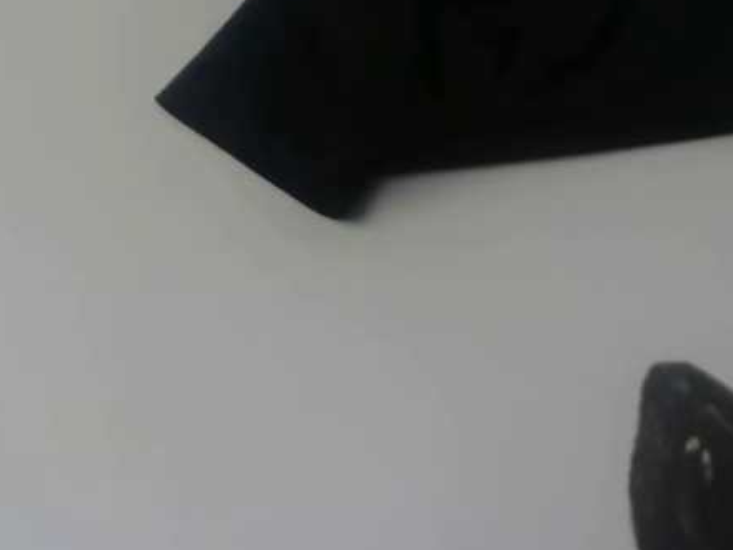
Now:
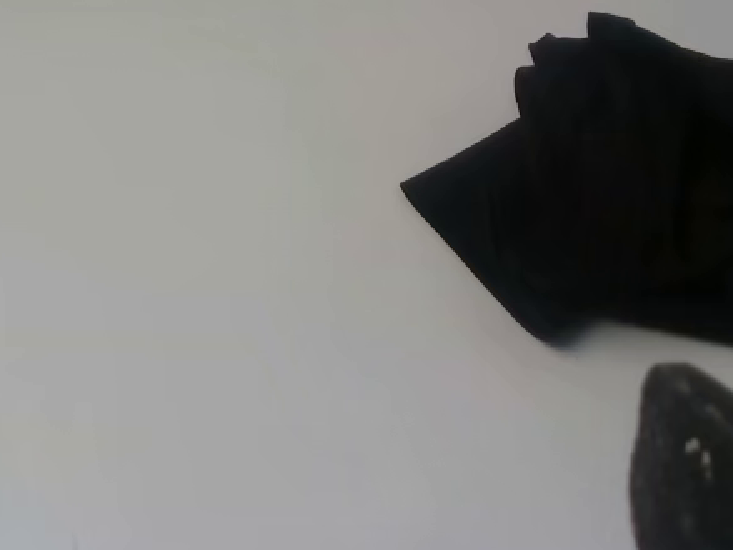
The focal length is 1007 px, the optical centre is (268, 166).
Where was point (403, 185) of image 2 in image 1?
[159, 98]
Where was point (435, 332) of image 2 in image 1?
[229, 243]
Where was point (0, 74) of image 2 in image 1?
out of view
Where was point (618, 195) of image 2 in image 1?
[369, 52]
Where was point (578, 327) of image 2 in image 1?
[365, 193]
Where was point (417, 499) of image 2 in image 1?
[253, 422]
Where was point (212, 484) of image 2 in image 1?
[43, 484]
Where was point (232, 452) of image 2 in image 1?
[55, 442]
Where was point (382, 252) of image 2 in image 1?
[155, 175]
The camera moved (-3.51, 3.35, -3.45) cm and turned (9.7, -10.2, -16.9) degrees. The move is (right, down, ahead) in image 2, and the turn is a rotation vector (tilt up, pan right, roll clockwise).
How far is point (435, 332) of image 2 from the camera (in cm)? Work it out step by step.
In image 1: (229, 243)
Lens distortion: small
With the camera's turn undone = (229, 243) rotated by (-9.7, 10.2, 16.9) degrees = (361, 429)
Shift in y = 429 - 332 = 97 px
Pixels from centre = 429 - 166 = 263 px
Depth = (focal length * move down - pixels from centre * move ahead) / shift = (1007 * 3.35 - 263 * (-3.45)) / 97 = (3373.45 - (-907.35)) / 97 = 4280.8 / 97 = 44.1 cm
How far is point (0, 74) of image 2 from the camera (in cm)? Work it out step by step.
In image 1: out of view, so can't triangulate
Depth ~ 52.8 cm
